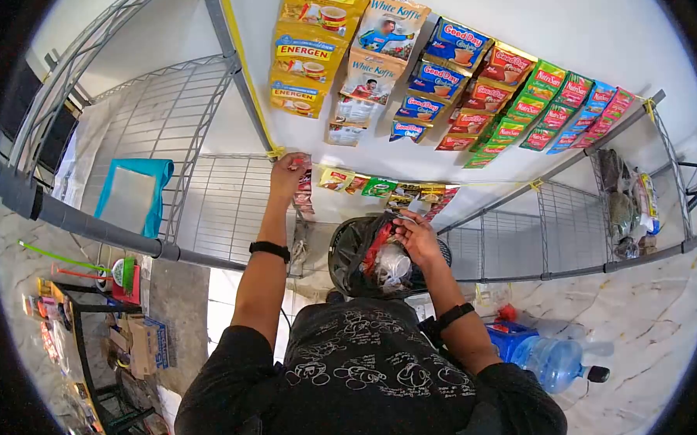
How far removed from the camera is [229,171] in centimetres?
66.3

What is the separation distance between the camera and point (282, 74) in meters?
0.335

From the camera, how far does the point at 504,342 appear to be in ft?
3.146

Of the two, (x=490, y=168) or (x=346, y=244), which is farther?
(x=346, y=244)

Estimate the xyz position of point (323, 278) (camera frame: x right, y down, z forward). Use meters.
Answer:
(-0.149, 0.370, 1.405)

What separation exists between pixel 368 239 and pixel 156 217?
2.548ft

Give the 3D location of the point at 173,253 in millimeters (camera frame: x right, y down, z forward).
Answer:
(-215, 45, 232)

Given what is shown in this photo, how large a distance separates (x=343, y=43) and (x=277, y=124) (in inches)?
11.90

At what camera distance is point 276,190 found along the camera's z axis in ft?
1.564

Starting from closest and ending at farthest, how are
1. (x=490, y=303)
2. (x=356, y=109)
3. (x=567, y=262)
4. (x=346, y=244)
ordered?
(x=356, y=109) < (x=567, y=262) < (x=346, y=244) < (x=490, y=303)

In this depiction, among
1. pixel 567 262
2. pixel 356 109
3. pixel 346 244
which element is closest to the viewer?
pixel 356 109

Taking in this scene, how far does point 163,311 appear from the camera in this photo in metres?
1.266

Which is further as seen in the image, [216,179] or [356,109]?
[216,179]

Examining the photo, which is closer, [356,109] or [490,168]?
[356,109]

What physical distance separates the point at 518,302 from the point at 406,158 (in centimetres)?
150.1

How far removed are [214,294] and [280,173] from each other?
125.2cm

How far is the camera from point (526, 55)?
0.218 metres

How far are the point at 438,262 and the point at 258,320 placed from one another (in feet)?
1.227

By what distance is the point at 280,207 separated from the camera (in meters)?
0.471

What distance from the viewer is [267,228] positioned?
17.88 inches

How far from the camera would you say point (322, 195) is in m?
1.097

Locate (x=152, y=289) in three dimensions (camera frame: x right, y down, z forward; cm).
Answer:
(-151.5, 56.3, 131.3)

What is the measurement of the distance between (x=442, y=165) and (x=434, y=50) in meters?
0.471
